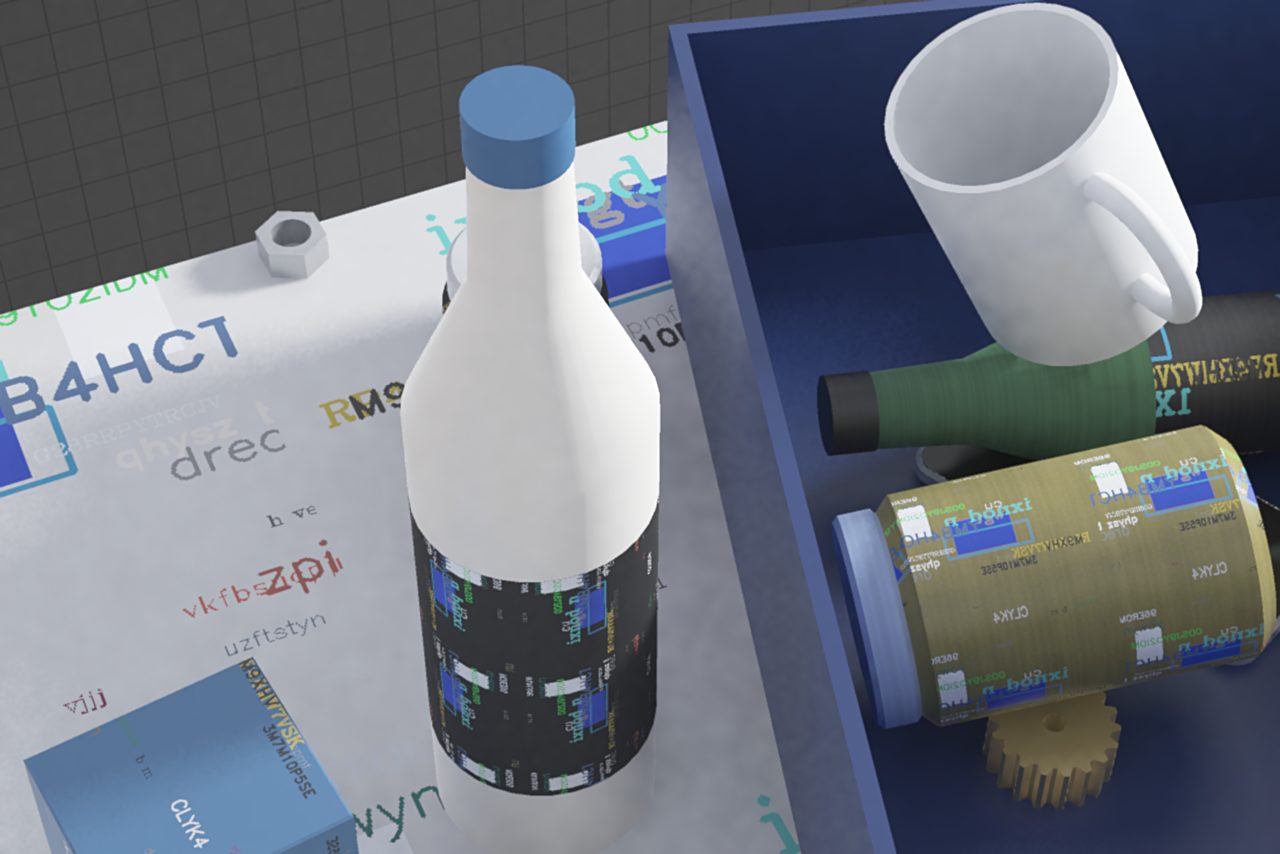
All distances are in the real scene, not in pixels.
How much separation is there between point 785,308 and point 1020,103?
15.3 centimetres

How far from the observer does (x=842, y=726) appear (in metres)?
0.756

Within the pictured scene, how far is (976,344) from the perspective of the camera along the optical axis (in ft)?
3.365

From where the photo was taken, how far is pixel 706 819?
2.874 ft

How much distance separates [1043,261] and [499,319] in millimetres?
247

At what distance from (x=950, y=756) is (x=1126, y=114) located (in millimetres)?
228

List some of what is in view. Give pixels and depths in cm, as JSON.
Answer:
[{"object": "nut", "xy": [291, 233], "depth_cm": 106.5}]

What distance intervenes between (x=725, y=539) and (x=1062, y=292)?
16.1 cm

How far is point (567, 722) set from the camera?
2.647 ft

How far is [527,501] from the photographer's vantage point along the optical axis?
72.7 centimetres

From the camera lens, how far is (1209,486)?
0.830 metres

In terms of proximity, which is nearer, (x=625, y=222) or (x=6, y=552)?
(x=6, y=552)

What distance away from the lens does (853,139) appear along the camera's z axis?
1.026m

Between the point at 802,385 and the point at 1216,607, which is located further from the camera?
the point at 802,385

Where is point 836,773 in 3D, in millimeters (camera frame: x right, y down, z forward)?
(59, 105, 776)

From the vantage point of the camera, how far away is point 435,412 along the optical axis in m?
0.730

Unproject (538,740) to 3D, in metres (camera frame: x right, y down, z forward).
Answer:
(-0.032, 0.099, 0.812)

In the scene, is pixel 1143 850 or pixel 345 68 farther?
pixel 345 68
